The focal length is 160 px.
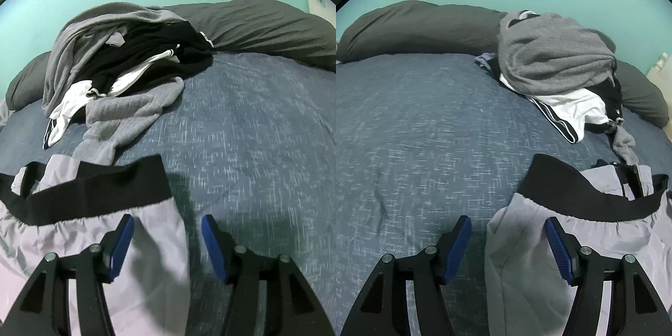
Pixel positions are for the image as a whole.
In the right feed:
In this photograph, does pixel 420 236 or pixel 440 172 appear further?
pixel 440 172

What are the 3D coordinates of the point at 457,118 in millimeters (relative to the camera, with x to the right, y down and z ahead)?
(-74, -78, 239)

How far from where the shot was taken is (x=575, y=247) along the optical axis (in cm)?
7.8

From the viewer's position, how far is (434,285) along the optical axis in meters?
0.049

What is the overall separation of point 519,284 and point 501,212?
0.072m

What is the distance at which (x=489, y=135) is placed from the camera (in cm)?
23.5

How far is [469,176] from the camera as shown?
0.187 meters

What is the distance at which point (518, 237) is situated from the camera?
135mm

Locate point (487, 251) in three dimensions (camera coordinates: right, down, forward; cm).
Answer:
(-1.5, 7.7, 13.4)

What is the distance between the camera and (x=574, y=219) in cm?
15.7

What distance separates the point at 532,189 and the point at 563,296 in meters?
0.113

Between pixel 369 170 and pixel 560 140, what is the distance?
30.8 cm

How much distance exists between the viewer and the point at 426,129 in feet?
0.697

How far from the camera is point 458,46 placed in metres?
0.393

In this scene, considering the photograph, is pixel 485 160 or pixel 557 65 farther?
pixel 557 65

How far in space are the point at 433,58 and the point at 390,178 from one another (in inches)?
15.86

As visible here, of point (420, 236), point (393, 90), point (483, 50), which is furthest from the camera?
point (483, 50)

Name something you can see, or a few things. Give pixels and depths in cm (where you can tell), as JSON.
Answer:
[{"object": "blue-grey woven cover", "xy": [403, 134], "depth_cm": 19.7}, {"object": "teal painted wall", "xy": [611, 15]}]
